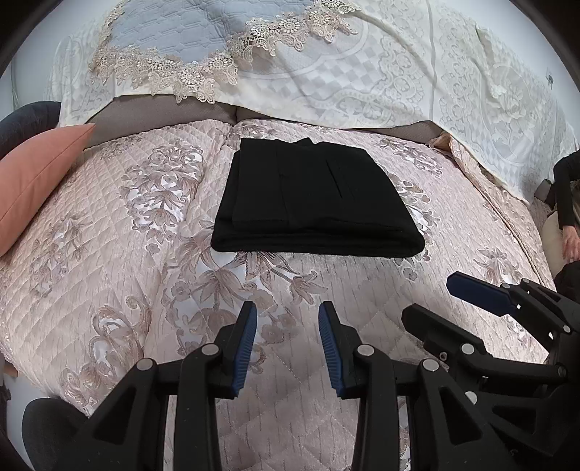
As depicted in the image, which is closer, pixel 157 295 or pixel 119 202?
pixel 157 295

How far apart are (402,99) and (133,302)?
62.0cm

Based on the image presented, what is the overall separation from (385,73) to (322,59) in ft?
0.483

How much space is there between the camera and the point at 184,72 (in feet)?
1.141

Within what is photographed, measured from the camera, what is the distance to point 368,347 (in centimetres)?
7.7

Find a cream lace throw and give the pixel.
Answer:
(362, 73)

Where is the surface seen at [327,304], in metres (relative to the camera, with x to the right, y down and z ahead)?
(0.022, 0.030, 0.115)

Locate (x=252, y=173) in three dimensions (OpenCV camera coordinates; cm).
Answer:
(-3.9, -8.7, 24.7)

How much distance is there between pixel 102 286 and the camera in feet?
0.558

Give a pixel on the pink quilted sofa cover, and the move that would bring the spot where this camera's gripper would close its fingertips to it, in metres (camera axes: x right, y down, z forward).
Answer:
[108, 253], offset (-0.203, -0.029, 0.066)

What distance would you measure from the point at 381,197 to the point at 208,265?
19.6 centimetres

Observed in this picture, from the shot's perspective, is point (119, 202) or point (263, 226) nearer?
point (263, 226)

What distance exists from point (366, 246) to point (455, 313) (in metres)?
0.120

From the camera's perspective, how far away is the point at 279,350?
150mm

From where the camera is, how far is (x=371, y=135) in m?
0.440

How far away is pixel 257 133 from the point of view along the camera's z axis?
0.410 meters

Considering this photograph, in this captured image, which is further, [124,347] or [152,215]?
[152,215]

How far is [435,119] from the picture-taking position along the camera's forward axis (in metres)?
0.394

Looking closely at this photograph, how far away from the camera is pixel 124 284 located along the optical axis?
0.600 ft
